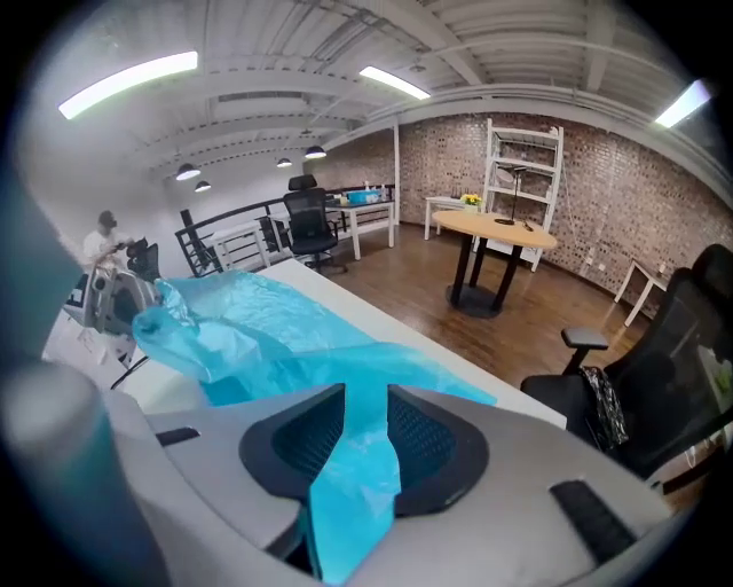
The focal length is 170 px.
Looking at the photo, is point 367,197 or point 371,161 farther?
point 371,161

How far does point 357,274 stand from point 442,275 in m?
1.032

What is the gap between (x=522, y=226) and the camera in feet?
3.554

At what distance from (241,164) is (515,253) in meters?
6.956

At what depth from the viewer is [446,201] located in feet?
8.098

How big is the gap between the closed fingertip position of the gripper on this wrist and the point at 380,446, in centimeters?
12.1

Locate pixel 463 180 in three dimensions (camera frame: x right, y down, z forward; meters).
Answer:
(1.770, -2.181, 2.632)

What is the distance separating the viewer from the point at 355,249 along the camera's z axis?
2.393 metres

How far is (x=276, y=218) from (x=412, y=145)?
3.233 meters

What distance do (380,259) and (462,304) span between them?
1318mm

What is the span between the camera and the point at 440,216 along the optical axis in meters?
1.245

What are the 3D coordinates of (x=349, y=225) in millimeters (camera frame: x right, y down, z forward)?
(-398, -1532, 3515)

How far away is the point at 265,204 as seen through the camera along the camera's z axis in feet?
7.396

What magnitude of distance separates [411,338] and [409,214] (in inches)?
168.48

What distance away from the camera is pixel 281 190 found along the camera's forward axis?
17.137 feet

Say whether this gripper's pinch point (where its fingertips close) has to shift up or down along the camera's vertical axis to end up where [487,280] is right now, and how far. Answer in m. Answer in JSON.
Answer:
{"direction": "up", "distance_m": 0.257}

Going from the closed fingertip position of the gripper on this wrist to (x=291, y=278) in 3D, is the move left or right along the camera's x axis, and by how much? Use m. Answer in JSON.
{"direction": "left", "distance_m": 0.222}

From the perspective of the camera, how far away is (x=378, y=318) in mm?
323

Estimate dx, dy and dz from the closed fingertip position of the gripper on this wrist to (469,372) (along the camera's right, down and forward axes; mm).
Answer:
(149, 53, 106)

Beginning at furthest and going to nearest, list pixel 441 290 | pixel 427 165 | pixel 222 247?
pixel 427 165 → pixel 222 247 → pixel 441 290

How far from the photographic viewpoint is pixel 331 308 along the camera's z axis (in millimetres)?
356

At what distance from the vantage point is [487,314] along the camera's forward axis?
1349 millimetres

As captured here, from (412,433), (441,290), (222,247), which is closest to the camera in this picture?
(412,433)

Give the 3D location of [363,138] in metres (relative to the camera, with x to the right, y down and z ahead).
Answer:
(-0.130, -4.196, 3.605)

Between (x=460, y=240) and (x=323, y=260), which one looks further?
(x=460, y=240)

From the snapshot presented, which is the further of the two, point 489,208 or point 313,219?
point 489,208

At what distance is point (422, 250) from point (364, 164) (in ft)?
10.898
